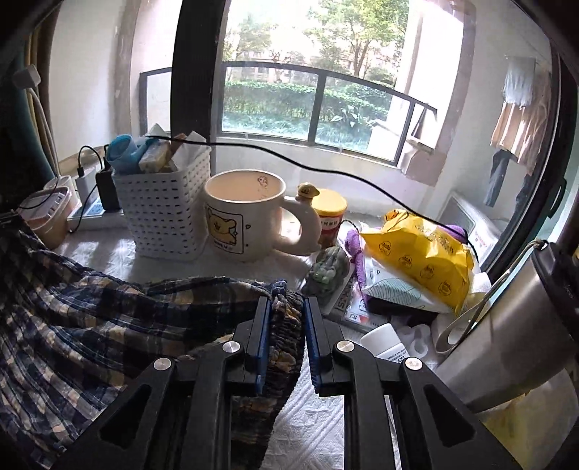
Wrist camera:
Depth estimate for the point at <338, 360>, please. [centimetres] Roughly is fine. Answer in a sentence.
The point at <338, 360> has a depth from the camera of 7 cm.
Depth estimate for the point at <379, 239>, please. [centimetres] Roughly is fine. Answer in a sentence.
The point at <379, 239> has a depth from the camera of 23 cm.
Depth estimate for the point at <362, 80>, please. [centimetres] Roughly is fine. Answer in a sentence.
The point at <362, 80> has a depth from the camera of 130 cm.
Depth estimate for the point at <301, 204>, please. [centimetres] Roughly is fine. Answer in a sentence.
The point at <301, 204> has a depth from the camera of 23 cm.
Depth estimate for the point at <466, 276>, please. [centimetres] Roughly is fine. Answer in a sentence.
The point at <466, 276> has a depth from the camera of 18 cm.
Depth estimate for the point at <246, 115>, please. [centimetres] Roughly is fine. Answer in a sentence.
The point at <246, 115> has a depth from the camera of 153 cm.
